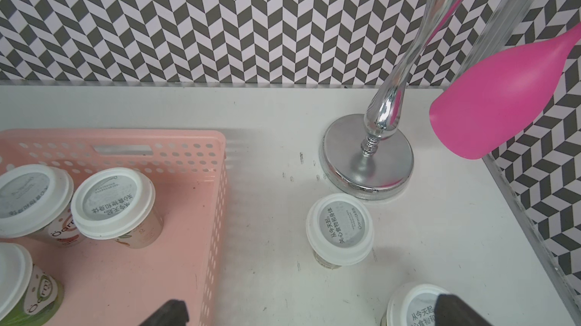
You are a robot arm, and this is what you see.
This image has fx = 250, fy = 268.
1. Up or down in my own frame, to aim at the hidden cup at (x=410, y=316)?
down
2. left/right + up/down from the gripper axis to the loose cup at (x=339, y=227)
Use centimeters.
4.6 centimeters to the right, 9.2 centimeters down
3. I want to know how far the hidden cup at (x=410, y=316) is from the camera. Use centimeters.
approx. 23.2 centimeters
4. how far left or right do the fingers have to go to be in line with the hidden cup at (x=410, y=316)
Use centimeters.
10.3 centimeters to the right
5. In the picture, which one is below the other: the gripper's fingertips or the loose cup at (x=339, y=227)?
the gripper's fingertips
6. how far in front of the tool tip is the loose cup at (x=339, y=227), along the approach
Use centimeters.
approx. 15.1 centimeters
